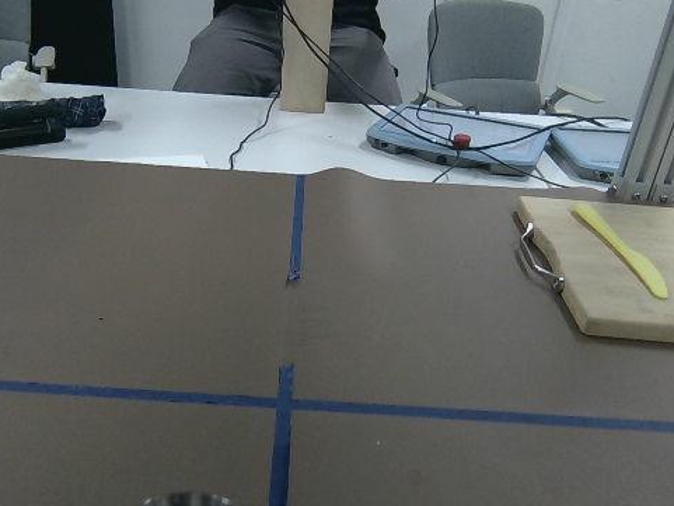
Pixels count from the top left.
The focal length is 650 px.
Range to the spot at <65, 391>? Round it.
about 41cm

Can you tell how much farther the camera is from the spot at <310, 58> than from the spot at <220, 283>? Round it.
about 75cm

Find the depth of the spot at <49, 133>. Round it.
about 106cm

Need to know the nearer one: the spot at <233, 290> or the spot at <95, 112>.
the spot at <233, 290>

